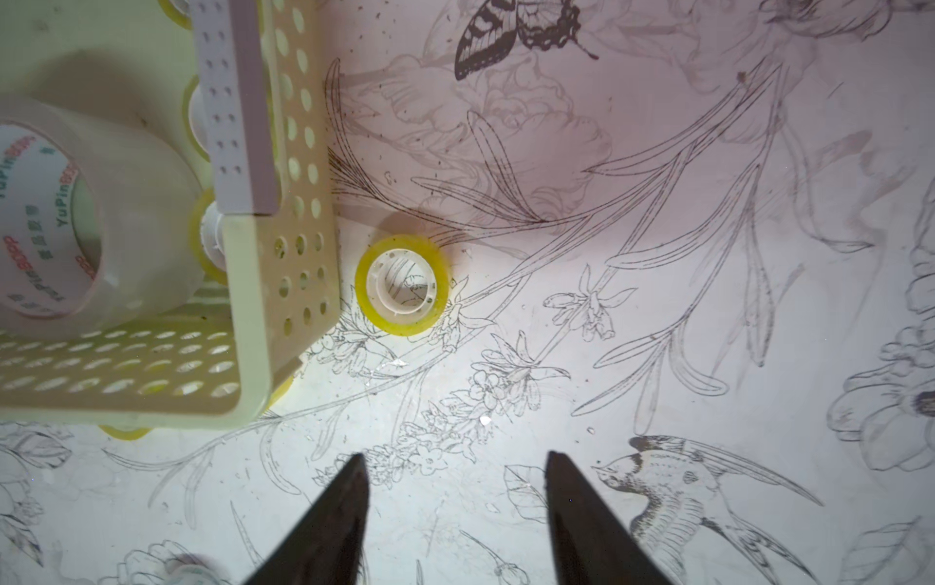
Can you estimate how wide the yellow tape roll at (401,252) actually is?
Approximately 4.7cm
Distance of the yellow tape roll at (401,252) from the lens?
Approximately 17.0cm
